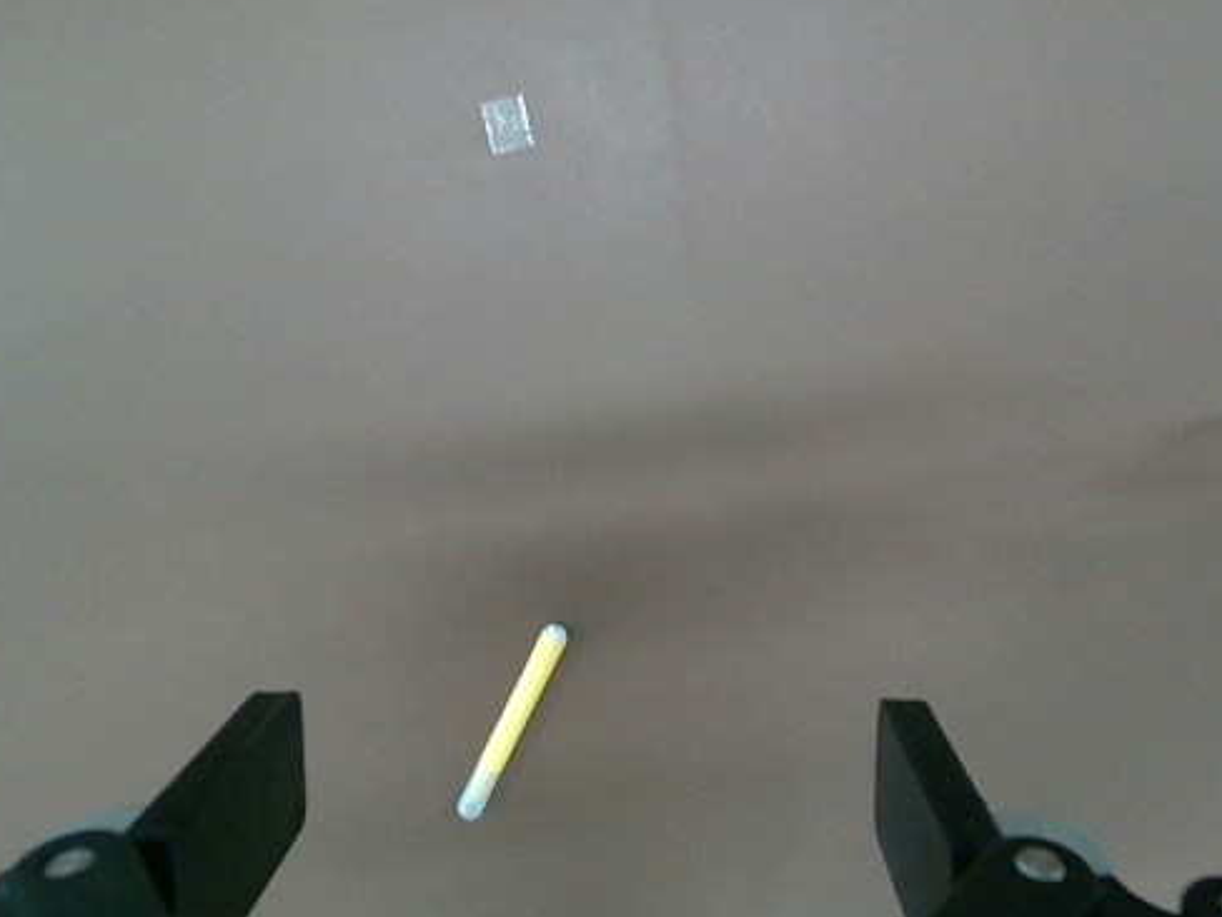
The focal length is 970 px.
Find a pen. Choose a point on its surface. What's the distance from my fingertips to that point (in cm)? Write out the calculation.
Where the fingertips would meet: at (592, 718), depth ≈ 16.4 cm
Pen: at (514, 720), depth ≈ 58.3 cm
Forward = object depth − fingertip depth = 58.3 − 16.4 = 41.9 cm
Right of the fingertips ≈ -7.4 cm
Down from the fingertips ≈ 16.0 cm
Straight-line distance = √(forward² + right² + down²) = √(41.9² + (-7.4)² + 16.0²) = 45.5 cm
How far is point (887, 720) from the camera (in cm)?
14.4
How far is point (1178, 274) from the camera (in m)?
0.565
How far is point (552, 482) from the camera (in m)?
0.574
